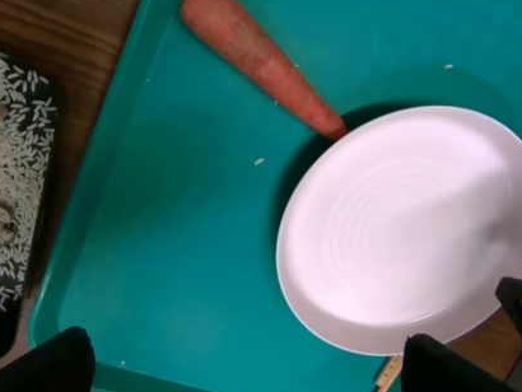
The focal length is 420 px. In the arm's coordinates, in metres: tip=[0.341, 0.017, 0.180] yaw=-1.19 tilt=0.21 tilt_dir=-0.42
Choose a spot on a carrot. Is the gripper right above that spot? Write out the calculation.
Carrot: pixel (218, 19)
Where the gripper would land: (205, 169)
Offset right in the picture ≈ 0.007 m
Offset up in the picture ≈ 0.087 m
Picture right, in the arm's axes = (cos(yaw), sin(yaw)) = (cos(-1.19), sin(-1.19)) = (0.372, -0.928)
Picture up, in the arm's axes = (-sin(yaw), cos(yaw)) = (0.928, 0.372)
Move = offset right × picture right + offset up × picture up = 0.007 × (0.372, -0.928) + 0.087 × (0.928, 0.372) = (0.083, 0.026) m
New position = tip + move = (0.341, 0.017) + (0.083, 0.026) = (0.424, 0.043) m
Length of the move = √(0.083² + 0.026²) = 0.087 m
Lined up (within 0.02 m)? 0.087 ≥ 0.02, so no
